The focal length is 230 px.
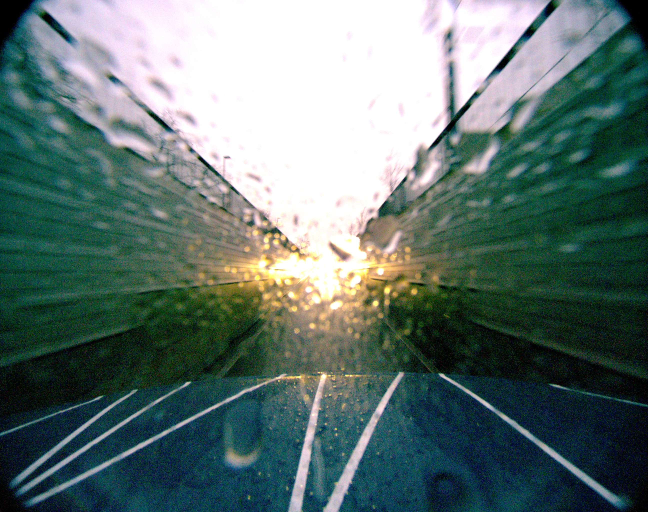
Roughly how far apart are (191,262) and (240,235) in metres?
2.81

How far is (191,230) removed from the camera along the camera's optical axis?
4712 millimetres

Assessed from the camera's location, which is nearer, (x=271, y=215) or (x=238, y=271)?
(x=238, y=271)

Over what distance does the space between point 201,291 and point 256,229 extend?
527 cm

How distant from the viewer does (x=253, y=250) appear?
866cm

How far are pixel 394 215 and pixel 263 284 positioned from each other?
6.09 metres

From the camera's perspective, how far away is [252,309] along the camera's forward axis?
7.32 meters

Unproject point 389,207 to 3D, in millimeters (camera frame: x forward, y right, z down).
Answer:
(8294, 2358, -1858)

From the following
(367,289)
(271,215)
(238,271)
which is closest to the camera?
(238,271)

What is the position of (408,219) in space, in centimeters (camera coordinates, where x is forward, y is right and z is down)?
(576, 210, -99)

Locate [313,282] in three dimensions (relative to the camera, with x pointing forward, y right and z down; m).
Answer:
(15.33, -0.81, 1.60)

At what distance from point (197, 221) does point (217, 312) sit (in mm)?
2325

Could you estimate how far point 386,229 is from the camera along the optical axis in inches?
322

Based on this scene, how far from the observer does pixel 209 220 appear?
17.6 feet

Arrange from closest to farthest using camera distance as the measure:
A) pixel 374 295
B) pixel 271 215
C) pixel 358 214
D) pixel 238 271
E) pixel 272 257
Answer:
pixel 238 271
pixel 374 295
pixel 272 257
pixel 358 214
pixel 271 215

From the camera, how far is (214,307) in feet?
18.2

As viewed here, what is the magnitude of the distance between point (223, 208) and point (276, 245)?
6347 mm

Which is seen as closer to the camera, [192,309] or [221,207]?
[192,309]

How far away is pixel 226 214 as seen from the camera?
6.80 m

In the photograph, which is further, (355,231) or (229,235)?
(355,231)

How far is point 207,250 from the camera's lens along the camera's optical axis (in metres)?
5.29

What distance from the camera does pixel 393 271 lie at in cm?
710

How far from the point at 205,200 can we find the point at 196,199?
35 centimetres
